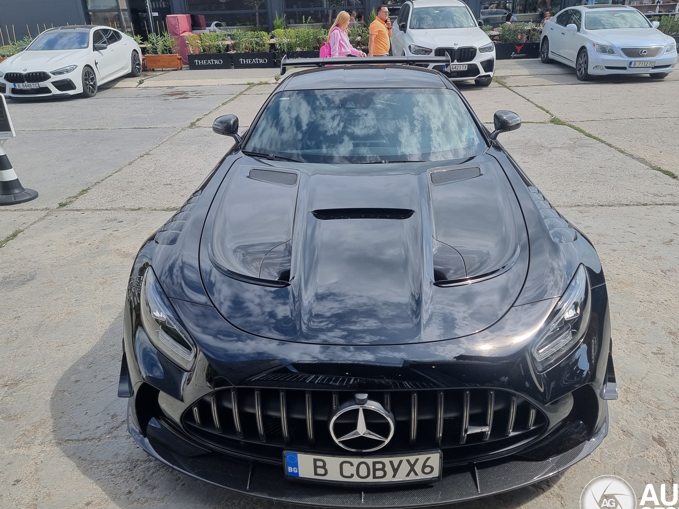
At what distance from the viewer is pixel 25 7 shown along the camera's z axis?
19535 millimetres

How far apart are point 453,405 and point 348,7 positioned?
19.9 meters

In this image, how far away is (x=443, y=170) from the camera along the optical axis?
3085 mm

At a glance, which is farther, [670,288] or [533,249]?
[670,288]

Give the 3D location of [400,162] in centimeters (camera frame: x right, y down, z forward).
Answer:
(35, -52, 323)

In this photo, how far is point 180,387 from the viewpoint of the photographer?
2068 mm

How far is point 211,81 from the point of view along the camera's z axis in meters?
14.3

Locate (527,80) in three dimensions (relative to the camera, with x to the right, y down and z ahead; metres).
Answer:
(4.30, -3.98, 13.03)

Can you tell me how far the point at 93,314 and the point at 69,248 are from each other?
4.34ft

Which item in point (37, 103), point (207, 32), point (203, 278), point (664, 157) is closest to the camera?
point (203, 278)

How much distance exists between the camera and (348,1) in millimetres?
19657

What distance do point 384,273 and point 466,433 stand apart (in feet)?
2.20

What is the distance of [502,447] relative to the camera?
2053mm

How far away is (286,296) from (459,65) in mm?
10827

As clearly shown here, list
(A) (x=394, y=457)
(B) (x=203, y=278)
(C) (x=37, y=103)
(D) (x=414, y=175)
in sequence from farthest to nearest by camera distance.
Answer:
(C) (x=37, y=103)
(D) (x=414, y=175)
(B) (x=203, y=278)
(A) (x=394, y=457)

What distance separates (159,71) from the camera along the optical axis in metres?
16.6

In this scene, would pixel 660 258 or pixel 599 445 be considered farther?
pixel 660 258

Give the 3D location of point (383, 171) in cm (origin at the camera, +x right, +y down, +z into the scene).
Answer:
(24, -45, 310)

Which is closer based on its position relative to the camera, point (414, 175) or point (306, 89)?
point (414, 175)

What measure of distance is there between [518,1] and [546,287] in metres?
20.3

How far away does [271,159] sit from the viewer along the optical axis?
3336 millimetres

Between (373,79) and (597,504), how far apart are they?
111 inches

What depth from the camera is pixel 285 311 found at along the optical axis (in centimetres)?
211
